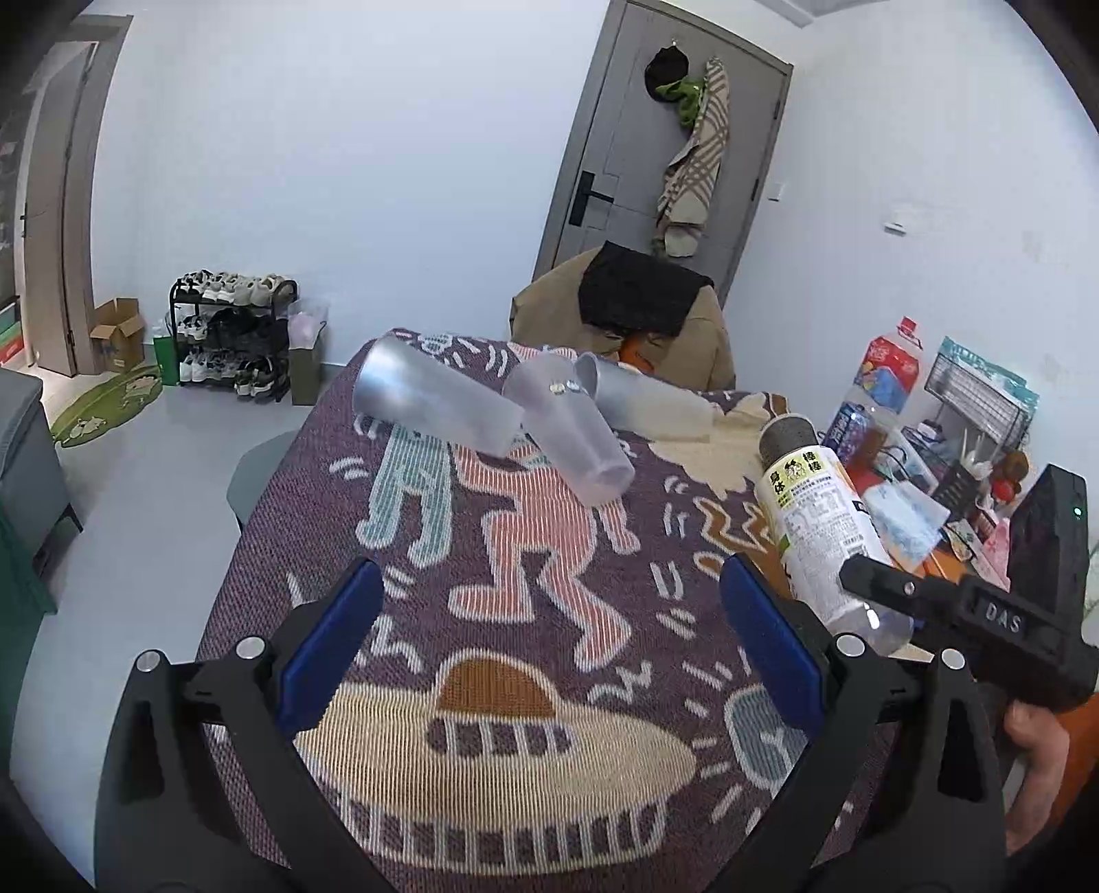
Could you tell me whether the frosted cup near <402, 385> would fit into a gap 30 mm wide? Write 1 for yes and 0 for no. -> 0
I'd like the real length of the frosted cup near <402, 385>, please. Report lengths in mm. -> 153 mm
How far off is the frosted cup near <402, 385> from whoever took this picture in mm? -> 358 mm
